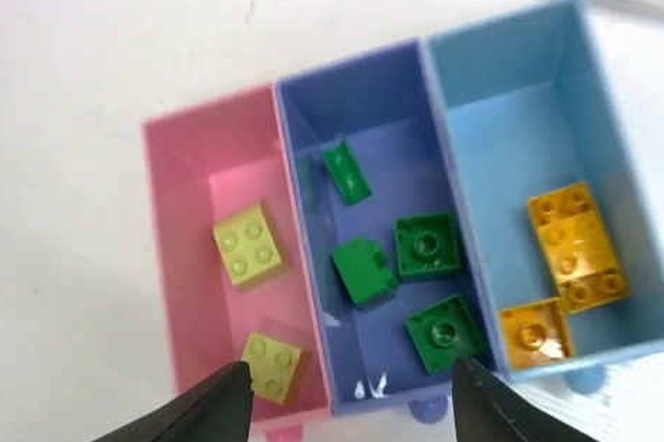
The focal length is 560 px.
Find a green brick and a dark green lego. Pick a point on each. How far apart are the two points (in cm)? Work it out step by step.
Green brick: pixel (360, 260), depth ≈ 28.9 cm
Dark green lego: pixel (427, 239), depth ≈ 29.8 cm
Offset in the image plane ≈ 3.7 cm
Depth offset = 29.8 − 28.9 = 0.9 cm
Total distance = √(offset in the image plane² + depth offset²) = √(3.7² + 0.9²) = 3.8 cm
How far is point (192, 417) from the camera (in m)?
0.103
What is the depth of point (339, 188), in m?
0.325
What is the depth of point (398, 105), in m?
0.315
